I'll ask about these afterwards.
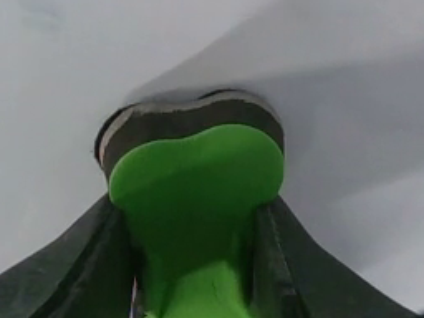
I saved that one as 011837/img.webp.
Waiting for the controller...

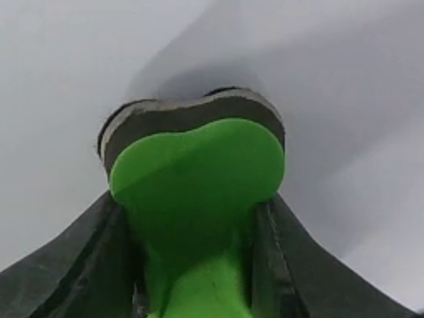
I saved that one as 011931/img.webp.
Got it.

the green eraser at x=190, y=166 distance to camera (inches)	4.8
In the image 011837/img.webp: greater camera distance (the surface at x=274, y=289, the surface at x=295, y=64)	surface at x=295, y=64
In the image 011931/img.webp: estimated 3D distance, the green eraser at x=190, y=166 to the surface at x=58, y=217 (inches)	1.7
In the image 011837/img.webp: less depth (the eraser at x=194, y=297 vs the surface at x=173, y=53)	eraser at x=194, y=297
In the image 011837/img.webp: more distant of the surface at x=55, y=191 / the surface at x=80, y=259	surface at x=55, y=191
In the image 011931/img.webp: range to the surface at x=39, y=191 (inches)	5.8
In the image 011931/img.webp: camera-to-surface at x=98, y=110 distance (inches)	5.5
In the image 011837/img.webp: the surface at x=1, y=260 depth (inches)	6.0
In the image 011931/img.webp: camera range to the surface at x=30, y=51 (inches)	5.2
